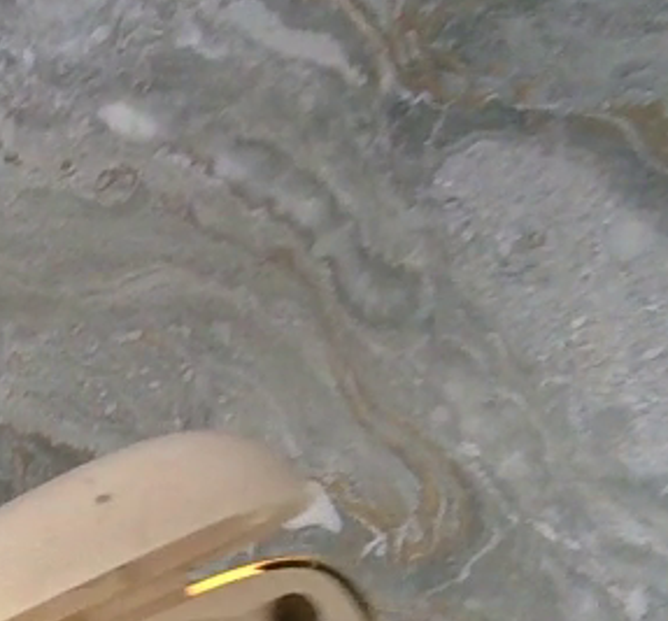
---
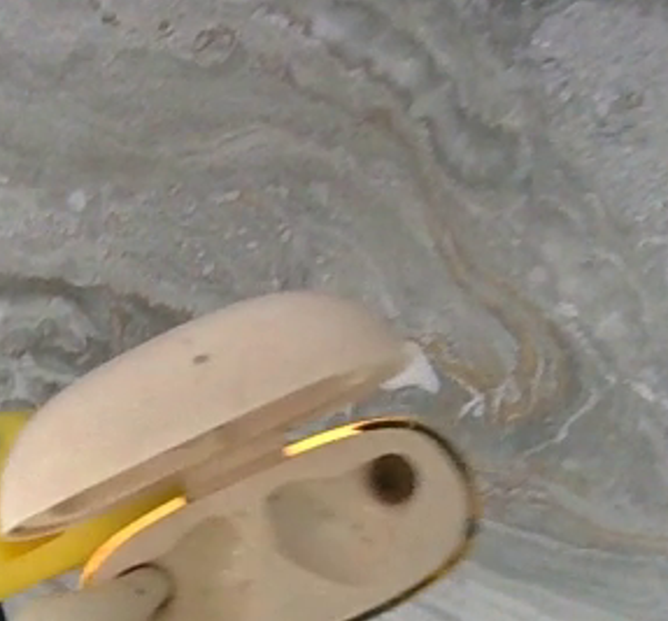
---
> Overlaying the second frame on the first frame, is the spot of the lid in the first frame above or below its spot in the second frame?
Below.
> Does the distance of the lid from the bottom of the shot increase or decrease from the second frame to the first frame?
Decrease.
